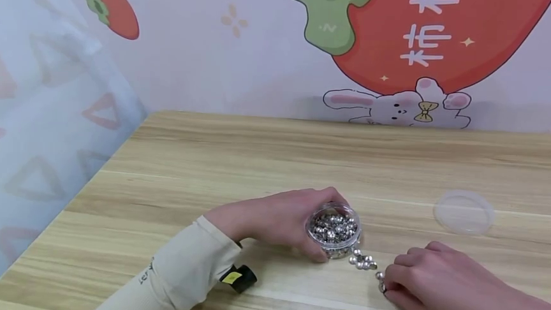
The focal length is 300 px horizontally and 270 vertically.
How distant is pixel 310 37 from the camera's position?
437mm

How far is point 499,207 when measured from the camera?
1.186ft

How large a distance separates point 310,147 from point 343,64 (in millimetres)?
157

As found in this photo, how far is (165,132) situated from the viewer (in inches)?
24.18

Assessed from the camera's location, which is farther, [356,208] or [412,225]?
[356,208]

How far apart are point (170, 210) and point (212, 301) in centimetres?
17.1

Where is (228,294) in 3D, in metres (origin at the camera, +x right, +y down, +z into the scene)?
(-0.055, 0.183, 0.352)

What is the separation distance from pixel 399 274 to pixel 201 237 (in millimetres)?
196

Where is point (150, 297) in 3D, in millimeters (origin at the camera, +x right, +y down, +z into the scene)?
(-113, 144, 282)

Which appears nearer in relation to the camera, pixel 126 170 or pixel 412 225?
pixel 412 225

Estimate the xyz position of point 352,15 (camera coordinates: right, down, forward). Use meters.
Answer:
(0.101, -0.202, 0.398)

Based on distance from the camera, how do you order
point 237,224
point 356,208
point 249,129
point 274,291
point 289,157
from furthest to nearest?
point 249,129 → point 289,157 → point 356,208 → point 274,291 → point 237,224

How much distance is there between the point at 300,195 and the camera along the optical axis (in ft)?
1.163

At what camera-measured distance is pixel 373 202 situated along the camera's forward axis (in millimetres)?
412

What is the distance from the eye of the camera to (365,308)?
1.005 ft

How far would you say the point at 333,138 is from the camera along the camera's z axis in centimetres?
52.5

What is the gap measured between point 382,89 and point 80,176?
537 mm

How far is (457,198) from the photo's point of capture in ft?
1.266

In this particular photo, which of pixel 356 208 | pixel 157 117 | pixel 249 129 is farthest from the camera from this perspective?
pixel 157 117

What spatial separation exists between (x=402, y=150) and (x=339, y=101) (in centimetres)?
14.0

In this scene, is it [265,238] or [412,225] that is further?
[412,225]

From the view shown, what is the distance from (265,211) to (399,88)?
11.89 inches

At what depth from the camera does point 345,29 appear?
1.358ft
